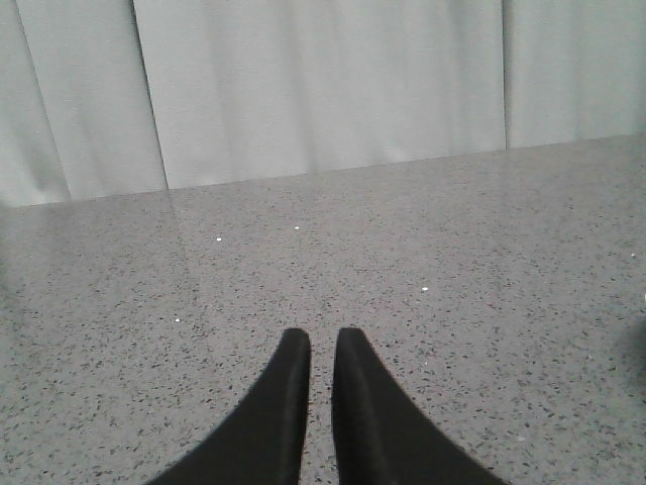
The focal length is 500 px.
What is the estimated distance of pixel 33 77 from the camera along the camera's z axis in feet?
1.900

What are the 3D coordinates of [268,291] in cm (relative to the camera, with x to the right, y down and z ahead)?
(-3.9, 4.9, 35.4)

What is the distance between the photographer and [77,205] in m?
0.610

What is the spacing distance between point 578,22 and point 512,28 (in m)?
0.085

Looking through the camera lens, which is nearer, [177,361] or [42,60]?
[177,361]

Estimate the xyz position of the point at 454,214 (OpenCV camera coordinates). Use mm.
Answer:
(119, -7, 452)

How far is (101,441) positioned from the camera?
0.235 m

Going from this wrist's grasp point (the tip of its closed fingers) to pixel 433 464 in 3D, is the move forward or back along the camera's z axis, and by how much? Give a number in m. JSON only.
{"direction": "back", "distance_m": 0.050}

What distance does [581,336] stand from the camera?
269mm

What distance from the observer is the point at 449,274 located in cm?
34.9

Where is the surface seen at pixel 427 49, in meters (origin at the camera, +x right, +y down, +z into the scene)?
(0.126, -0.210, 0.608)

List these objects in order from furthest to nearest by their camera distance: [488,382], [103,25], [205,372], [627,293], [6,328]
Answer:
[103,25] → [6,328] → [627,293] → [205,372] → [488,382]

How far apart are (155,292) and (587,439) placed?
11.33 inches

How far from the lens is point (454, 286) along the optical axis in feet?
1.095

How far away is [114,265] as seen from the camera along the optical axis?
42.7 centimetres

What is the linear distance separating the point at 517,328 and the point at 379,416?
230mm

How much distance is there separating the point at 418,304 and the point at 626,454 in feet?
0.456

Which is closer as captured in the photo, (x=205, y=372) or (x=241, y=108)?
(x=205, y=372)

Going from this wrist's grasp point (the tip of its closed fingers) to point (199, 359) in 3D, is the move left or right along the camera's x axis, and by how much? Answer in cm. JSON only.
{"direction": "left", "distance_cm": 7.1}

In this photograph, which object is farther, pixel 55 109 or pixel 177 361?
pixel 55 109

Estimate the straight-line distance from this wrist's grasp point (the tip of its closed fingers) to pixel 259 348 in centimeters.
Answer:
18.3

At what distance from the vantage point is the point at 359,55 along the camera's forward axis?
614 mm

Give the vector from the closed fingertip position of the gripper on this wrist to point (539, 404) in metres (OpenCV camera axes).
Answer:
(0.098, 0.049, 0.111)

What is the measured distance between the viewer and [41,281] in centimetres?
41.2

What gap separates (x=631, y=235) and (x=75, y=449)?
0.386 m

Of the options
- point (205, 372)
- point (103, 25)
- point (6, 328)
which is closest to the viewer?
point (205, 372)

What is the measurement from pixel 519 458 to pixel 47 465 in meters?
0.204
